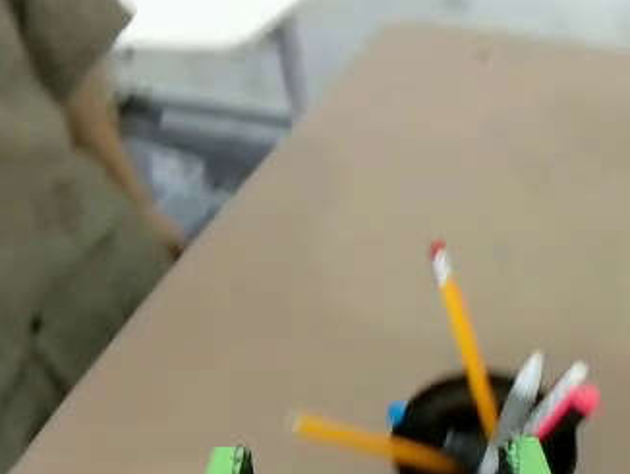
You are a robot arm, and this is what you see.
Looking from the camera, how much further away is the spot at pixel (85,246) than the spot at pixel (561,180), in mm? 86 mm
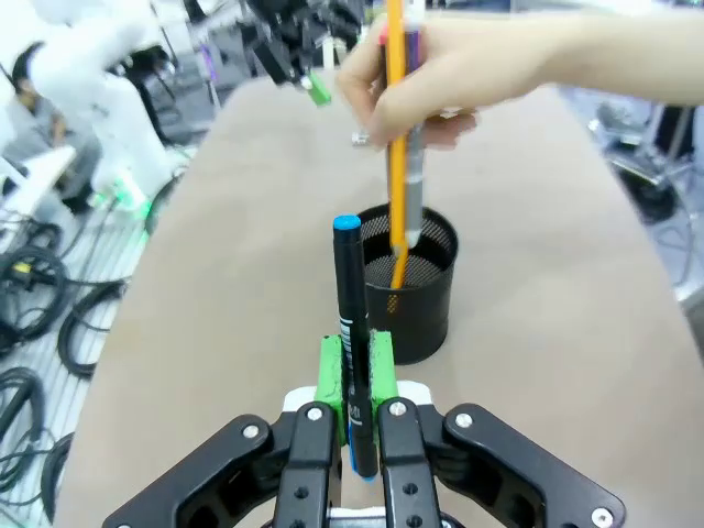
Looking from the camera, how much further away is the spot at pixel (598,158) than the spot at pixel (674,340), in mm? 170 mm
